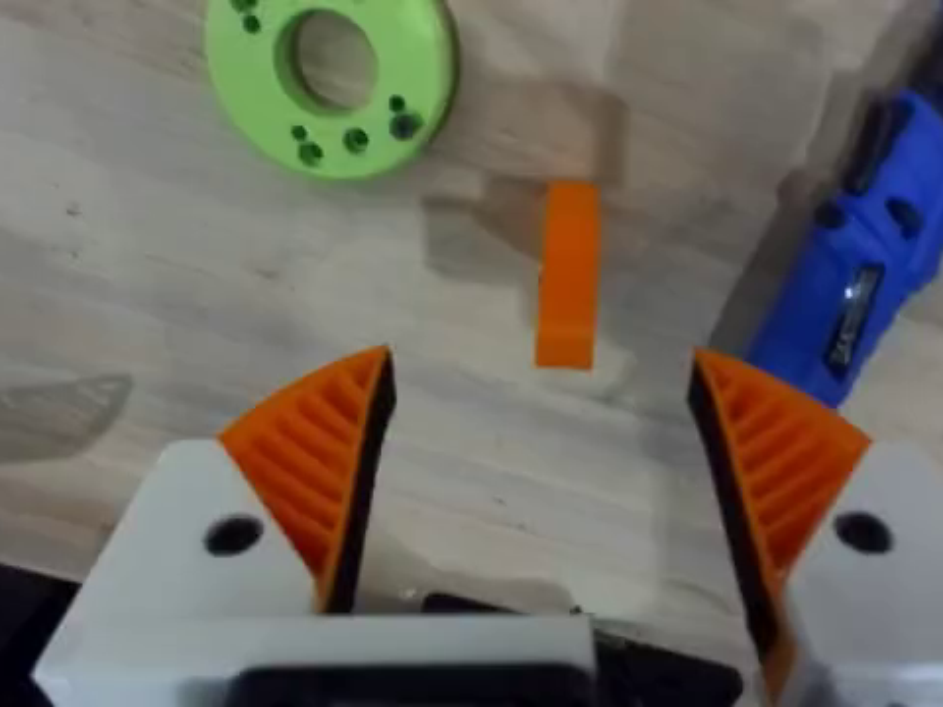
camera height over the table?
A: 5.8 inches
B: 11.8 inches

B: 11.8 inches

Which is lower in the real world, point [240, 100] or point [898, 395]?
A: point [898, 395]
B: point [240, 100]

A: point [898, 395]

